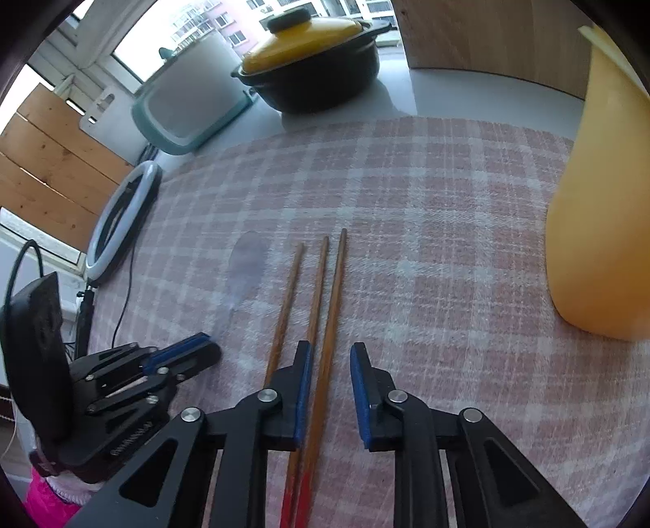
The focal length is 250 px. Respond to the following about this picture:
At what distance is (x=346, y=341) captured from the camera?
0.477 ft

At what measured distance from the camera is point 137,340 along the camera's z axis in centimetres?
22.6

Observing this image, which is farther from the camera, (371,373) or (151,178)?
(151,178)

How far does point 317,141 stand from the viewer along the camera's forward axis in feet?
0.691

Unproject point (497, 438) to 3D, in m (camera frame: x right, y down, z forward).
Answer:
(0.052, 0.047, 0.051)

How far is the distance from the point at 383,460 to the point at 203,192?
30.6cm

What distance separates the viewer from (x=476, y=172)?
14.6 centimetres

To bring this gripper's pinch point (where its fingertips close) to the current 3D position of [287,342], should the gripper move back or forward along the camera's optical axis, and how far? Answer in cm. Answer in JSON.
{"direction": "forward", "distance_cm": 2.9}

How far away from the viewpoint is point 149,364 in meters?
0.137

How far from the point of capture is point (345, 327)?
148mm

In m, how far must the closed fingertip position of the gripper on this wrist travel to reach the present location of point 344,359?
0.018

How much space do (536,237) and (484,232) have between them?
39 mm

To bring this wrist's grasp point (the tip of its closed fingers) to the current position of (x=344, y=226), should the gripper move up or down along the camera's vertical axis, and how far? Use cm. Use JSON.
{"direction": "up", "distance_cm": 7.5}

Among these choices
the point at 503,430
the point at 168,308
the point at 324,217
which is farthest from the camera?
the point at 168,308

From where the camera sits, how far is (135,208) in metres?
0.283

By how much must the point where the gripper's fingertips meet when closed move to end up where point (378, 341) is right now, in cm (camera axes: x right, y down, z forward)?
(2.8, -0.2, 0.9)

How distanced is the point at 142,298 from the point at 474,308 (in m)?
0.330

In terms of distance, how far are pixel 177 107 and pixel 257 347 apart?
1.095 feet

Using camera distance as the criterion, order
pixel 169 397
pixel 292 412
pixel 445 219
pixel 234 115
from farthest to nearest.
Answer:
pixel 234 115, pixel 445 219, pixel 169 397, pixel 292 412

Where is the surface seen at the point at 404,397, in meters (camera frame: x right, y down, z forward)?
(0.026, 0.039, 0.076)

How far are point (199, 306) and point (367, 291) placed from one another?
0.145 m

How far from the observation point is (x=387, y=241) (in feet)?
0.510

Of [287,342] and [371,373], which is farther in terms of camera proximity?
[287,342]

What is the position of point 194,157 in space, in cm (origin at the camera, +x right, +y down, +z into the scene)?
(-20.1, -18.9, 30.5)

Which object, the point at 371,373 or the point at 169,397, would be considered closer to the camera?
the point at 371,373

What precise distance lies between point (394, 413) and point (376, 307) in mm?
78

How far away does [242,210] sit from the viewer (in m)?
0.215
